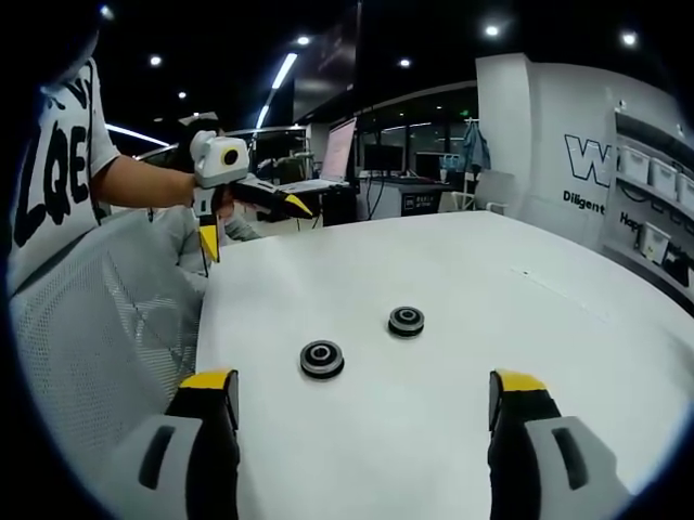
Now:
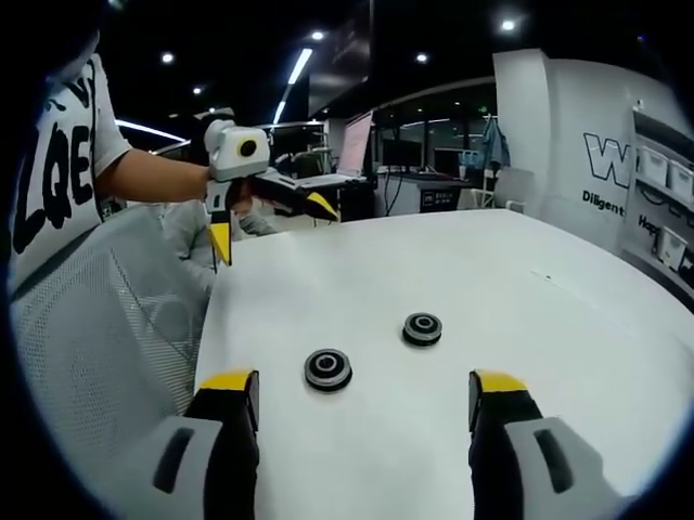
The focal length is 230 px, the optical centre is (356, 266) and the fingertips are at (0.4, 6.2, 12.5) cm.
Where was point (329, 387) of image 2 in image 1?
[323, 374]
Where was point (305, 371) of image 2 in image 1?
[300, 359]
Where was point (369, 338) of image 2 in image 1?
[357, 330]
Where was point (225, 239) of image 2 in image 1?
[213, 240]
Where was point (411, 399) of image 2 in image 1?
[399, 383]
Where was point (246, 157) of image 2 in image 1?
[229, 165]
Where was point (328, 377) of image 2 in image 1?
[322, 365]
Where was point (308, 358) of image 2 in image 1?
[303, 348]
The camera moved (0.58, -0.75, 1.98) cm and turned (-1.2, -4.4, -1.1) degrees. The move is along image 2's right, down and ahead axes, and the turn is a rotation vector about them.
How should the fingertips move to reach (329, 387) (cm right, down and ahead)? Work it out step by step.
In image 1: (323, 374)
Lens distortion: too large to triangulate
Depth: about 17.4 cm
Right of the camera: about -2.3 cm
Down from the camera: about 10.2 cm
From the fingertips = (right, down, depth) - fingertips = (-2.3, 10.2, 17.4) - (0.4, 6.2, 12.5) = (-2.7, 4.0, 4.9) cm
Between the fingers? no
